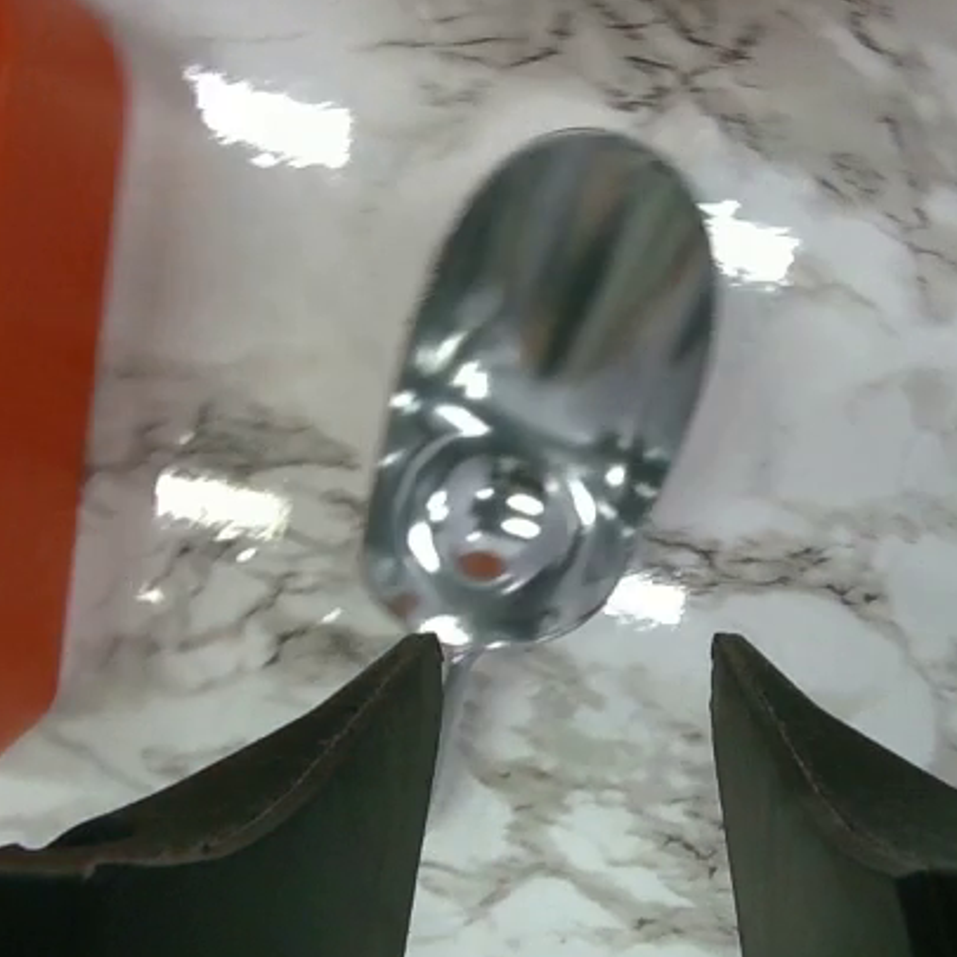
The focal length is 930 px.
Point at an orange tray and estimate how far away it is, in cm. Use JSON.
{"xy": [29, 121], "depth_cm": 16.6}
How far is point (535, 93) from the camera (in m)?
0.211
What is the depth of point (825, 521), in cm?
24.4
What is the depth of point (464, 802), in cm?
25.7
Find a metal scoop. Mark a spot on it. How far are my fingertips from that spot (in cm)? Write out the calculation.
Where the fingertips would meet: at (573, 657), depth ≈ 14.9 cm
Metal scoop: at (549, 381), depth ≈ 17.6 cm
Ahead = object depth − fingertip depth = 17.6 − 14.9 = 2.7 cm
Right of the fingertips ≈ -0.6 cm
Down from the fingertips ≈ -4.9 cm
Straight-line distance = √(ahead² + right² + down²) = √(2.7² + (-0.6)² + (-4.9)²) = 5.6 cm
